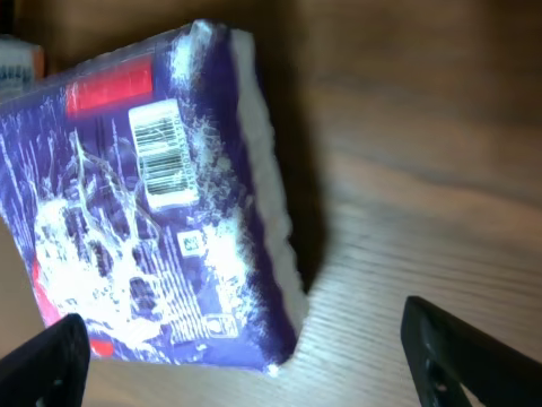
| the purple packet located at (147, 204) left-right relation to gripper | left |
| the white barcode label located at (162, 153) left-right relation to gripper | left |
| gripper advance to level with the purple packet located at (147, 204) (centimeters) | 4 |
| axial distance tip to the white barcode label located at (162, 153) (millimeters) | 43 |
